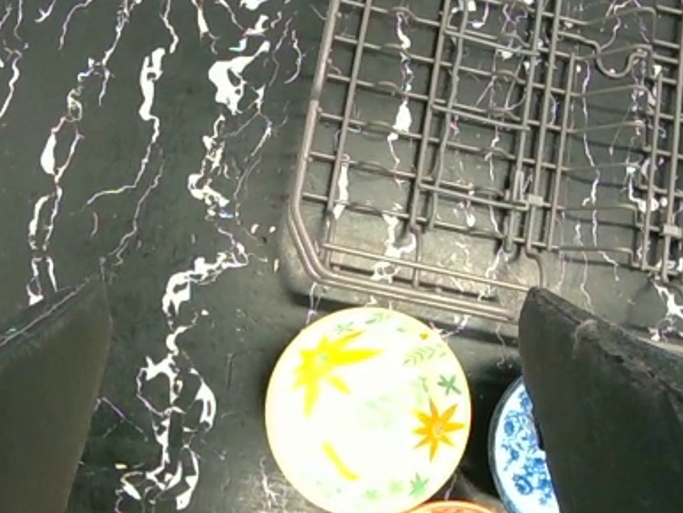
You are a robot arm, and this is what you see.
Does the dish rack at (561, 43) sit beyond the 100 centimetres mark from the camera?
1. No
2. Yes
1
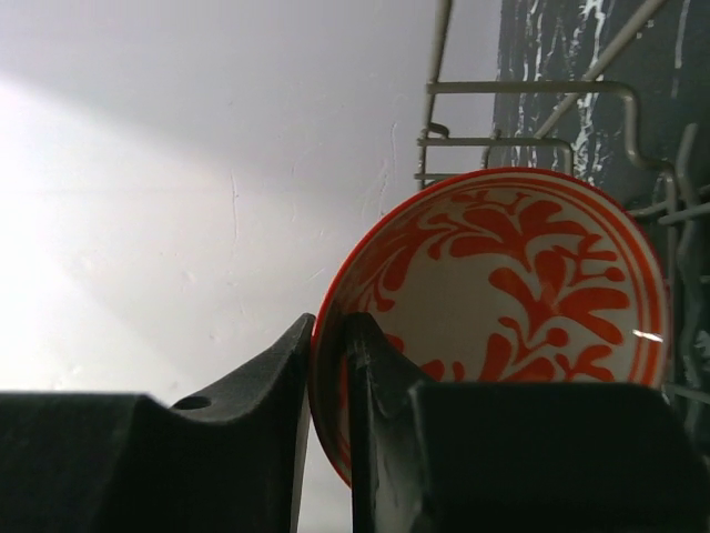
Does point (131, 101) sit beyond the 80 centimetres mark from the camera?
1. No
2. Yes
1
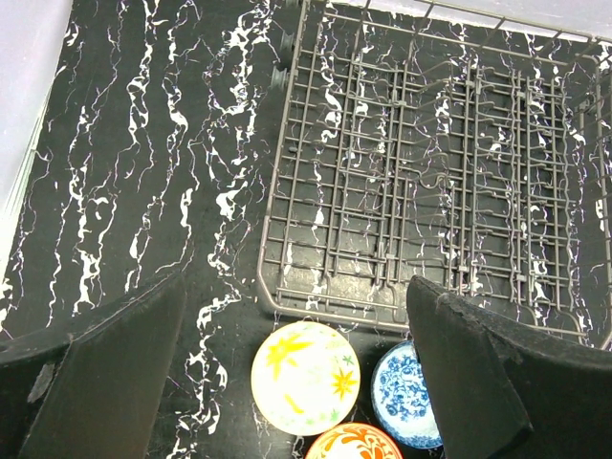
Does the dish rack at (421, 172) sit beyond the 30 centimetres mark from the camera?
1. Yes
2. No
1
